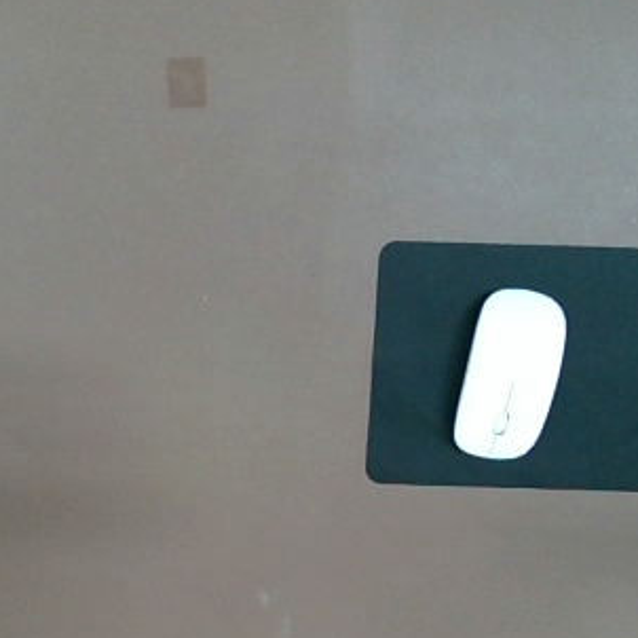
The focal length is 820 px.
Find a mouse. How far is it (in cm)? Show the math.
Location: (514, 370)
Edge pixels: (492, 458), (532, 292)
Span in pixels = √((532 - 492)² + (458 - 292)²) = 171 px
Real span ≈ 11.0 cm
Distance from the camera = focal length × real span / span in pixels = 820 × 11.0 / 171 = 52.7 cm
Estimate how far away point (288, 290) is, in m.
0.538
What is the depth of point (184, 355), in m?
0.550
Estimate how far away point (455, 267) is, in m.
0.531
